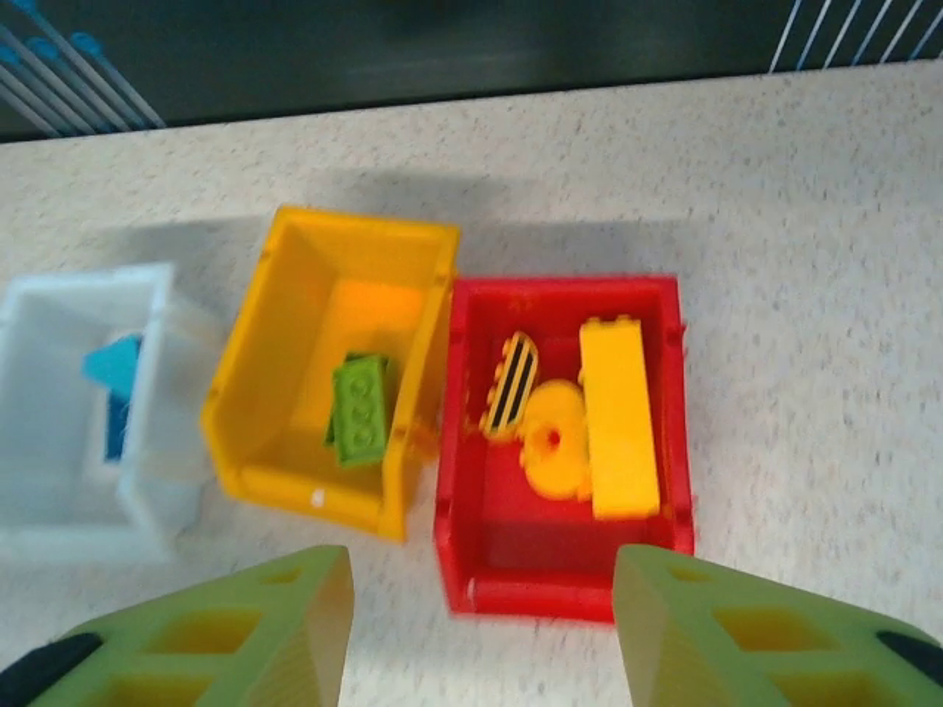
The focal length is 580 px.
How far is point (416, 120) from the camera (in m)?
0.46
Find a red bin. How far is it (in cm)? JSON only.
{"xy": [545, 588], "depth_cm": 29.4}
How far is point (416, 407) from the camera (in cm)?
30.5
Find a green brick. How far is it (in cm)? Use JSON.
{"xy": [361, 410], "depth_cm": 35.4}
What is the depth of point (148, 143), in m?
0.50
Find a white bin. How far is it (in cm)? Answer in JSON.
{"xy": [74, 538], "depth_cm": 34.9}
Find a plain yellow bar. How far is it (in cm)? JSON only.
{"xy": [618, 420], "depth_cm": 29.3}
